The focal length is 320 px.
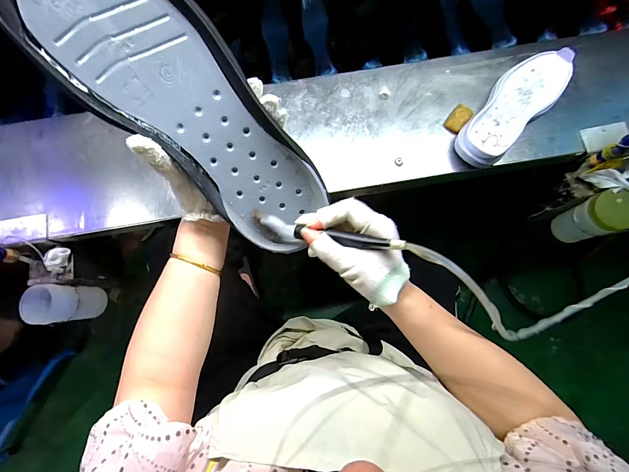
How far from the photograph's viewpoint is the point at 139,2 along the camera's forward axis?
0.890 feet

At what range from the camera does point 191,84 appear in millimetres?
302

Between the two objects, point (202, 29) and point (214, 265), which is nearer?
point (202, 29)

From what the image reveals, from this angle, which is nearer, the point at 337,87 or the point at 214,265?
the point at 214,265

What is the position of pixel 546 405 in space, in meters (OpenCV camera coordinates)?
(0.218, 0.159, 0.301)

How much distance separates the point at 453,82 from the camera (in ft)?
1.980

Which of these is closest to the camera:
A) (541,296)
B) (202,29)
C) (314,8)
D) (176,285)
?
(202,29)

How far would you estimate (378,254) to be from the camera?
311 millimetres

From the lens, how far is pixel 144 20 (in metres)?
0.278

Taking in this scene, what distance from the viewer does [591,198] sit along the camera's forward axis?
23.76 inches

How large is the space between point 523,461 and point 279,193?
320 millimetres

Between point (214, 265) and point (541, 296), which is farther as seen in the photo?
point (541, 296)

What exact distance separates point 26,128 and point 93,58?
491mm

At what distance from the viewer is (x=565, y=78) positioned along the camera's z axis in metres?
0.567

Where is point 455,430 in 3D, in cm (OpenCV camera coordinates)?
(10.8, 14.9, 24.5)

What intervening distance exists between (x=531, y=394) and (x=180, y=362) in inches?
13.92

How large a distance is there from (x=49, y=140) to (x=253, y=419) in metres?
0.644

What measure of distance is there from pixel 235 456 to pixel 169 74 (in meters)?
0.325

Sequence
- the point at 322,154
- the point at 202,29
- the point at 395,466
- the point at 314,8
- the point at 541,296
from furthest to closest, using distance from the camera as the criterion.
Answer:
the point at 541,296 > the point at 314,8 > the point at 322,154 > the point at 202,29 > the point at 395,466

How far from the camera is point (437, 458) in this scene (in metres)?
0.225

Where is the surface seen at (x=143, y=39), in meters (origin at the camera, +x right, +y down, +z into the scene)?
(-0.151, -0.173, 0.282)

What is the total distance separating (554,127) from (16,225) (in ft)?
3.212

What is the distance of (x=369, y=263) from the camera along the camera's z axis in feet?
1.017
